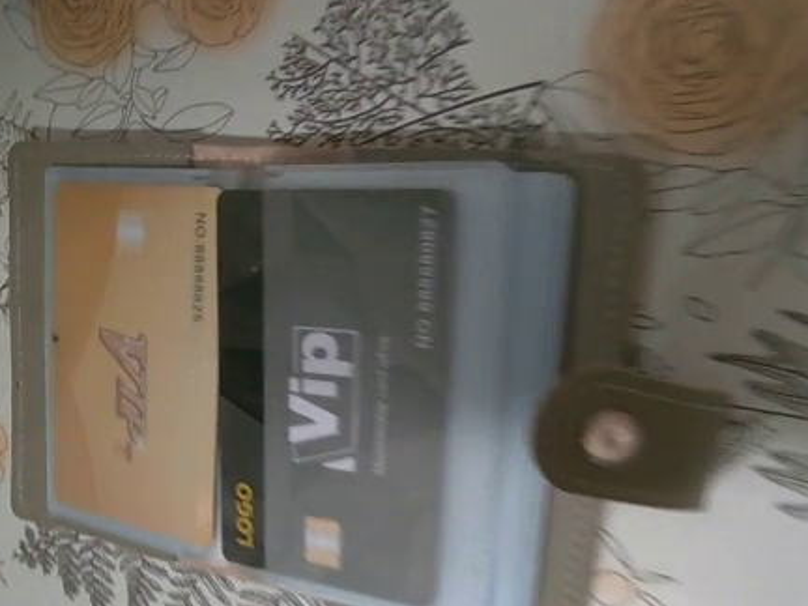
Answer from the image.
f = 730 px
The real-world length of the gold card at x=131, y=245 comes to approximately 8.6 centimeters.
The distance from the camera to the gold card at x=131, y=245 comes out to 17.7 centimeters.
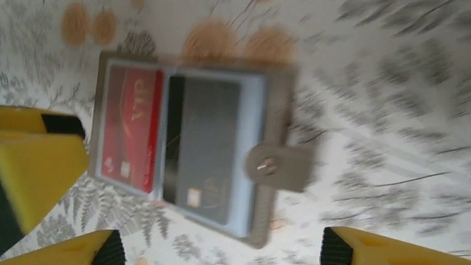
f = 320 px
The distance from the camera to the card holder at x=188, y=133 comes out to 20.2 centimeters.
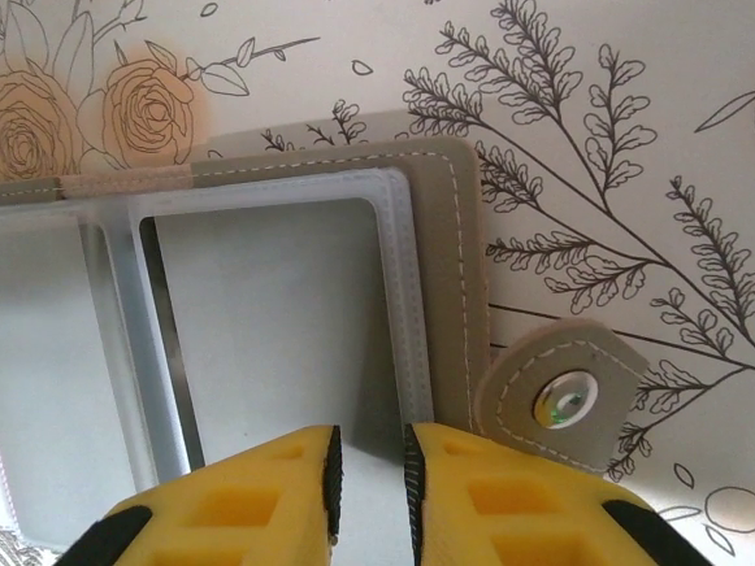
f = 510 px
The distance from the camera to the metal snap at x=567, y=397 comes out to 8.9 centimeters.
